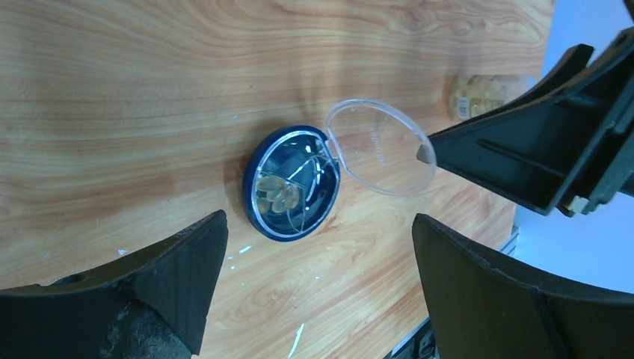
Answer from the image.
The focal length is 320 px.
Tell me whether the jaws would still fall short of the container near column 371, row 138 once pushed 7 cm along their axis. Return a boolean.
True
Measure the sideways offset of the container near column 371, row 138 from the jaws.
4.1 cm right
